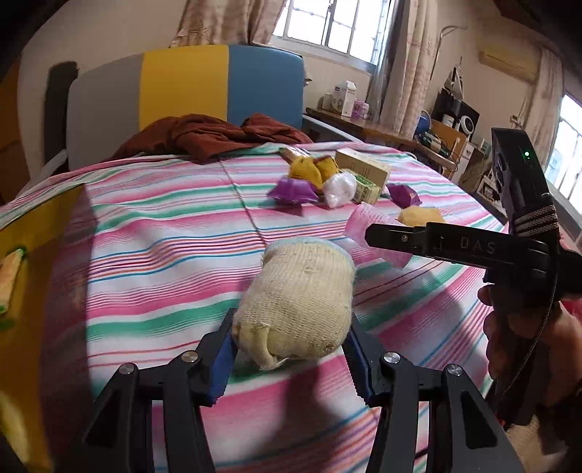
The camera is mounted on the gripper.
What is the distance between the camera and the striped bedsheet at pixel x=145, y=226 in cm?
~19.1 cm.
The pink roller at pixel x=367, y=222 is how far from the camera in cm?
~17.8 cm.
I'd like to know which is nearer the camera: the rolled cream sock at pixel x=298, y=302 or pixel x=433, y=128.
The rolled cream sock at pixel x=298, y=302.
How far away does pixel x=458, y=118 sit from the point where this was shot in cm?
~149.9 cm.
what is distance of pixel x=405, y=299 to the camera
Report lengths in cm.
~17.9 cm.
